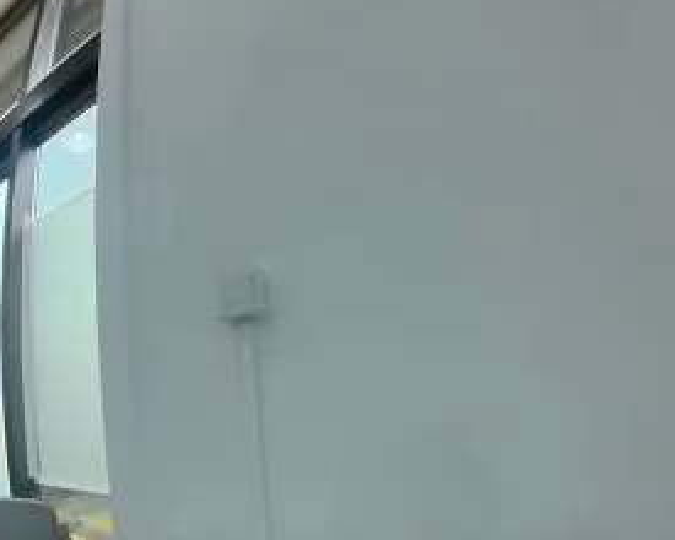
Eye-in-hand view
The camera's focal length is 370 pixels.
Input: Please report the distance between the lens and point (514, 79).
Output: approx. 64.6 centimeters
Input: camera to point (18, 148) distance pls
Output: approx. 146.1 centimeters
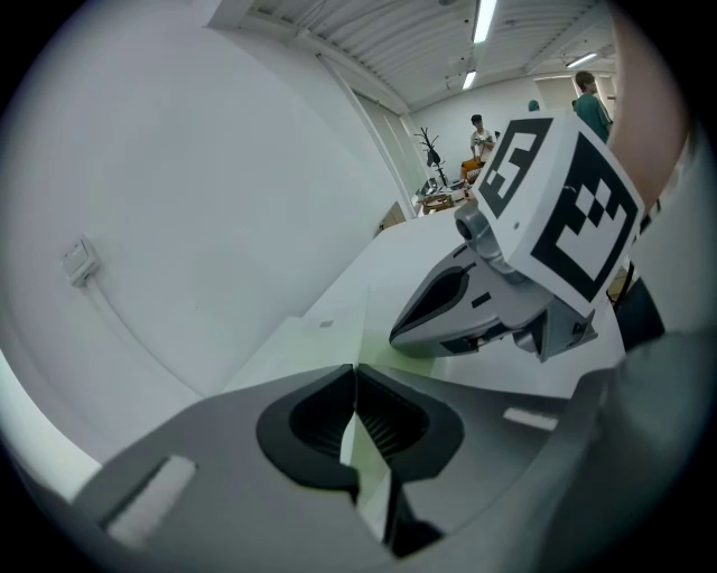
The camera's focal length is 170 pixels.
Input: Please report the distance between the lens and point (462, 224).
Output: approx. 10.6 centimeters
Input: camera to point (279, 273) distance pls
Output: approx. 50.9 centimeters
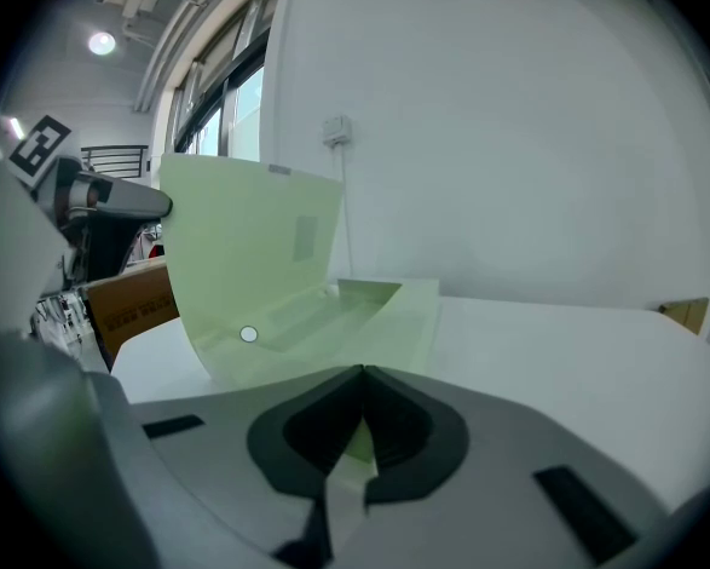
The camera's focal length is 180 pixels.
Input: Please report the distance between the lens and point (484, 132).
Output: approx. 29.9 centimeters
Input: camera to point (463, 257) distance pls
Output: approx. 41.7 centimeters
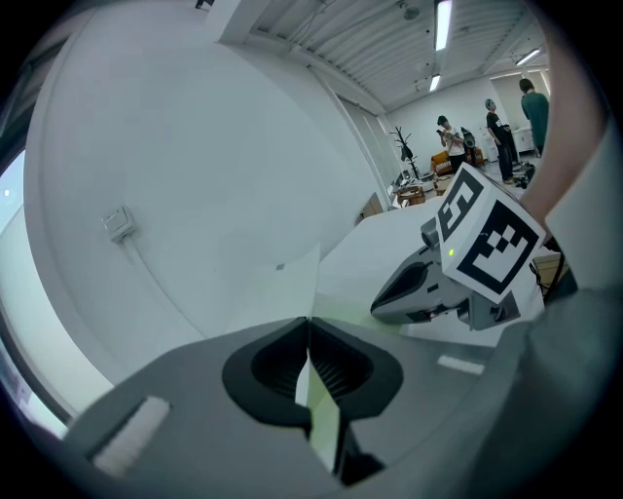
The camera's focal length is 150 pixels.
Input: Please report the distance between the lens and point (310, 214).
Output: approx. 72.5 centimeters
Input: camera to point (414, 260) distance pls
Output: approx. 16.4 centimeters
